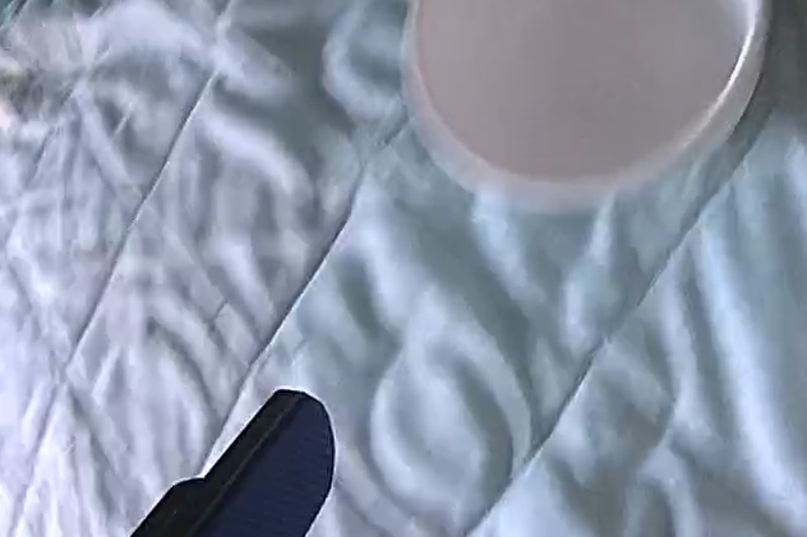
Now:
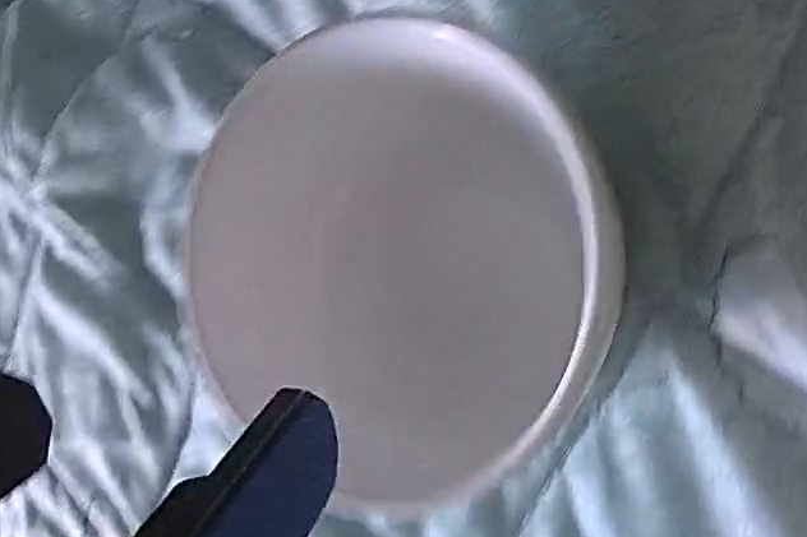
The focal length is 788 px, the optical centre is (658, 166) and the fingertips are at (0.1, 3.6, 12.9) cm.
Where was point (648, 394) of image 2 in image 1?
[770, 161]
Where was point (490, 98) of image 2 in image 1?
out of view
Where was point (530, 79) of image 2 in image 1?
out of view
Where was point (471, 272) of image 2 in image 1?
[645, 53]
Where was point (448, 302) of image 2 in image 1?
[624, 76]
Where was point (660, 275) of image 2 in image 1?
[785, 68]
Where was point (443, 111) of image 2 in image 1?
out of view
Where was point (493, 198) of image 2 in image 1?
out of view
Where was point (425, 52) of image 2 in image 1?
out of view
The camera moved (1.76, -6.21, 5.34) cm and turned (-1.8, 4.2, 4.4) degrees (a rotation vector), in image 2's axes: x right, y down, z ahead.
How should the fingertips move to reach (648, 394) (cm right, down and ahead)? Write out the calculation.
Same point in image 1: (770, 161)
Lens distortion: small
With the camera's turn undone = (770, 161) rotated by (1.8, -4.2, -4.4) degrees = (710, 130)
Disparity in y = 130 - 394 = -264 px
Pixels from centre = 130 - 166 = -36 px
Depth = (focal length * move down - pixels from centre * move ahead) / disparity = (788 * (-6.21) - (-36) * 5.34) / (-264) = (-4893.48 - (-192.24)) / (-264) = -4701.24 / (-264) = 17.8 cm
Right of the camera ≈ -0.2 cm
Down from the camera ≈ 5.3 cm
Offset = (right, down, depth) - fingertips = (-0.2, 5.3, 17.8) - (0.1, 3.6, 12.9) = (-0.3, 1.7, 4.9) cm
If I closed now, would that point be between the fingertips? no
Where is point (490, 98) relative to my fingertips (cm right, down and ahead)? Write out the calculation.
Same point in image 1: out of view, so can't triangulate
Estimated depth ≈ 15.7 cm
Right of the camera = (x - centre x) * depth / focal length = (490 - 658) * 15.7 / 788 = -3.3 cm
Down from the camera = (y - centre y) * depth / focal length = (98 - 166) * 15.7 / 788 = -1.4 cm
Offset = (right, down, depth) - fingertips = (-3.3, -1.4, 15.7) - (0.1, 3.6, 12.9) = (-3.4, -5.0, 2.8) cm
If I closed now, would that point be between the fingertips? no
